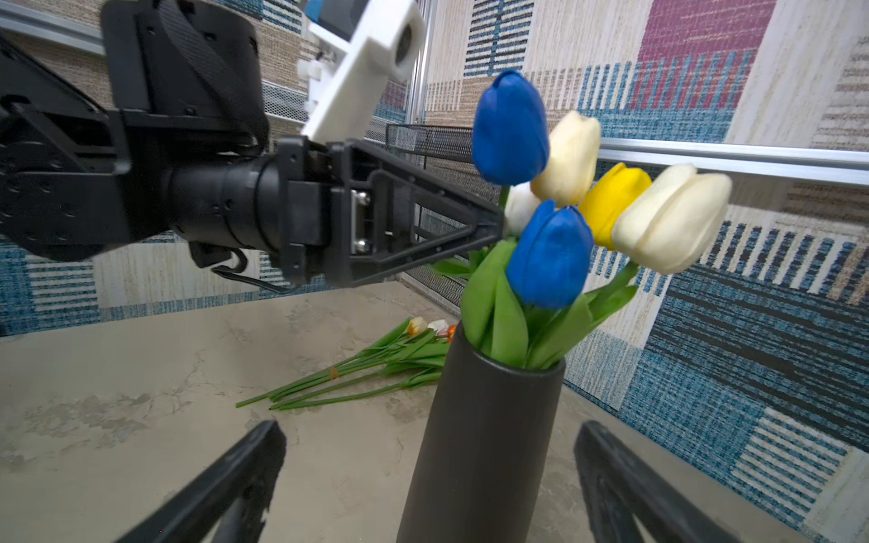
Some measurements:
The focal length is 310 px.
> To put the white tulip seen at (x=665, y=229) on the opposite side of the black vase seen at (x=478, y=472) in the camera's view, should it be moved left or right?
Left
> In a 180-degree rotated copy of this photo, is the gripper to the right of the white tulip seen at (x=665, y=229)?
Yes
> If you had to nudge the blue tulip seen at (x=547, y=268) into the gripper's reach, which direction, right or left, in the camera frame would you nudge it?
Left
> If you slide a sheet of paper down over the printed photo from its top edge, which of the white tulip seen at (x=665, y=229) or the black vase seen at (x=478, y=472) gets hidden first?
The white tulip
